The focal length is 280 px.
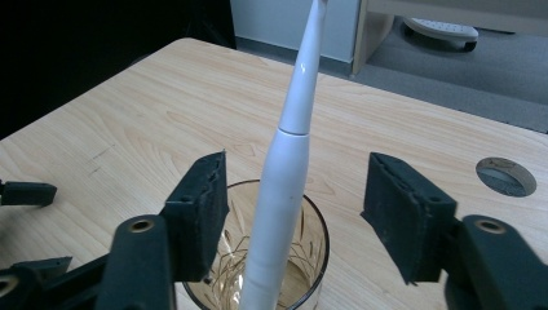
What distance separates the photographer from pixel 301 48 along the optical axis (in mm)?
123

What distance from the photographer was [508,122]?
1.12m

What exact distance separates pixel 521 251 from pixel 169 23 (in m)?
1.52

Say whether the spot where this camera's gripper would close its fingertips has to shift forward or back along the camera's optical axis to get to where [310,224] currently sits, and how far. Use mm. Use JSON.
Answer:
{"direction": "forward", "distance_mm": 54}

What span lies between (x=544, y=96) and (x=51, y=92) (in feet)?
6.55

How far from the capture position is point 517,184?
27.9cm

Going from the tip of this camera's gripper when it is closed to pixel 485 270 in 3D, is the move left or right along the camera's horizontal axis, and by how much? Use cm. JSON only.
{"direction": "right", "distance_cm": 3.2}

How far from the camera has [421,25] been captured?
1511 mm

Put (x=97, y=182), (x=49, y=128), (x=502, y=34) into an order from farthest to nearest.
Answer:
1. (x=502, y=34)
2. (x=49, y=128)
3. (x=97, y=182)

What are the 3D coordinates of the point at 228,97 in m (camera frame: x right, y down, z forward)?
(-0.064, -0.081, 0.399)

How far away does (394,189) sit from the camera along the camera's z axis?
3.22 inches

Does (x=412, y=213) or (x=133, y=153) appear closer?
(x=412, y=213)

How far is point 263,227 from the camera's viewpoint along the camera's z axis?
150mm

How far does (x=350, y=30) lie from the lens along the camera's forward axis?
4.192 ft

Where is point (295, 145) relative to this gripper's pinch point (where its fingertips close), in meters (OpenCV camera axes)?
(0.001, -0.011, 0.021)

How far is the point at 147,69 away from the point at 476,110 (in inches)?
50.83

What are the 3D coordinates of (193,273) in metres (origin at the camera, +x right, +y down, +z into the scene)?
(-0.021, 0.031, 0.074)

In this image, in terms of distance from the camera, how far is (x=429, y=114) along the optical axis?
34.2 cm

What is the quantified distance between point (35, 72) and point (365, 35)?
4.396 ft

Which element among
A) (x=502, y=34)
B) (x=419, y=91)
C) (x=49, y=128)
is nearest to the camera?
(x=49, y=128)

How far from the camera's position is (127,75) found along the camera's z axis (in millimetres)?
461

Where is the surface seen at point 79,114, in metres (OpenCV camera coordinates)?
(-0.278, -0.058, 0.399)

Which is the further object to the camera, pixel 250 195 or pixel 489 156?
pixel 489 156

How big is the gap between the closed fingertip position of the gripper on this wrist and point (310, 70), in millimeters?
46

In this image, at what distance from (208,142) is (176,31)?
4.103ft

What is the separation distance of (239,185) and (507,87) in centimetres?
158.2

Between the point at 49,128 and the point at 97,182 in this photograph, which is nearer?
the point at 97,182
